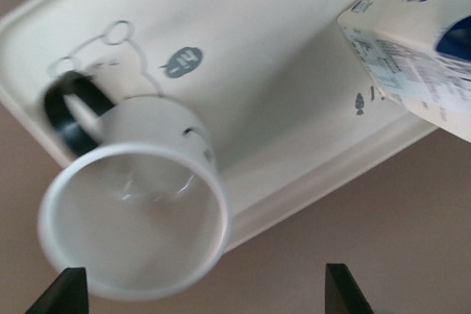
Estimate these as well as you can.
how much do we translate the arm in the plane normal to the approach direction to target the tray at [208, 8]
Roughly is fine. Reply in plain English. 1 cm to the left and 13 cm up to line up with the tray.
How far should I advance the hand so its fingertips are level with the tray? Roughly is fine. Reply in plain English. 10 cm from the fingertips.
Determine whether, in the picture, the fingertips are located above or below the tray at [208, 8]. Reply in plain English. In the picture, the fingertips are below the tray at [208, 8].
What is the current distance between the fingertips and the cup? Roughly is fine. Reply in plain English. Looks like 13 cm.
